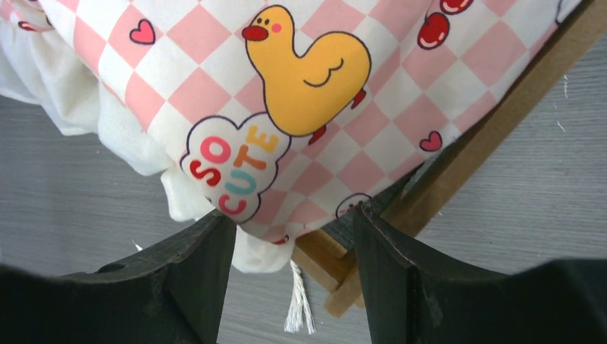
What distance separates pixel (592, 157) from the camera? Measure in cm.
19.4 cm
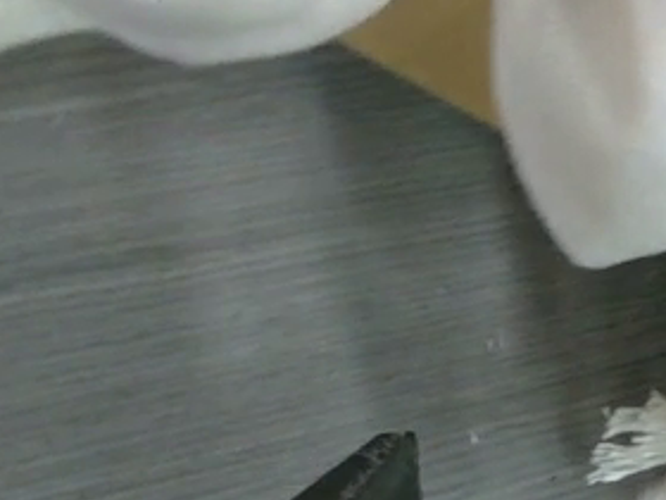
What distance separates pixel (300, 239) from the camera? Measure in cm.
23.6 cm
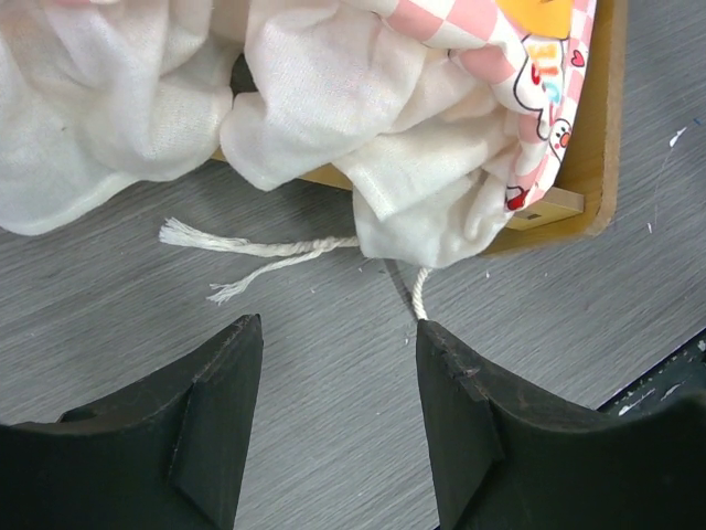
What distance separates pixel (212, 398) from the camera? Measure in cm.
9.2 cm
